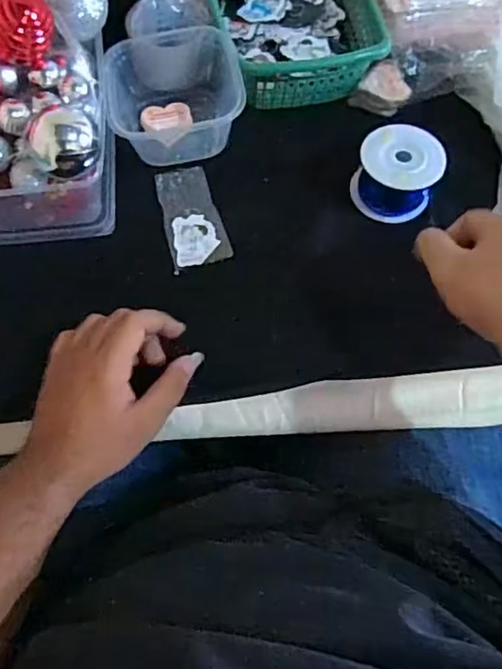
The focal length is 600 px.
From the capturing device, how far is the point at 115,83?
512 mm

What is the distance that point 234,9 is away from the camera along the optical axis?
59.5 centimetres

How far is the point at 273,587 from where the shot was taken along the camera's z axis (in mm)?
325

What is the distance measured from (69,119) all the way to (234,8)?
267 mm

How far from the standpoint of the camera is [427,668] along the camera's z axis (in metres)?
0.282

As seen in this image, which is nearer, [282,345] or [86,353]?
[86,353]

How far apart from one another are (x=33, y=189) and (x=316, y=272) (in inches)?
9.42

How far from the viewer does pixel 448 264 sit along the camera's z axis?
0.407 metres

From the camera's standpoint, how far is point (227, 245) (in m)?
0.510

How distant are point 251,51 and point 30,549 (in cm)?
48.8

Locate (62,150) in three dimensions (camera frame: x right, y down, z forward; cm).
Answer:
(-14.1, -13.8, 42.9)

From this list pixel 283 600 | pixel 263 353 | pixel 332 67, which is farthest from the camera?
pixel 332 67

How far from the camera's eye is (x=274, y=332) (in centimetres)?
47.9

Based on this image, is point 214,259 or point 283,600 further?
point 214,259

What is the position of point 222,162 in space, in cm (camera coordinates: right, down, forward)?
(-2.7, -16.0, 54.5)

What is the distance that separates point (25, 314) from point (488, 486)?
41.1 centimetres

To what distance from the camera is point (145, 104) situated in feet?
1.852

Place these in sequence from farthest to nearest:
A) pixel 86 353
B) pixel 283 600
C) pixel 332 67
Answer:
pixel 332 67, pixel 86 353, pixel 283 600

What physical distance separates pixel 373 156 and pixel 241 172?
0.394 feet

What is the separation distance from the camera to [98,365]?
15.41 inches

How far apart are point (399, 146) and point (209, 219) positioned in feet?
0.556

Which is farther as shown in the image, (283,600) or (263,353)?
(263,353)

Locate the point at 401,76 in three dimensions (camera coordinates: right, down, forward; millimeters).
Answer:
(143, -246, 567)
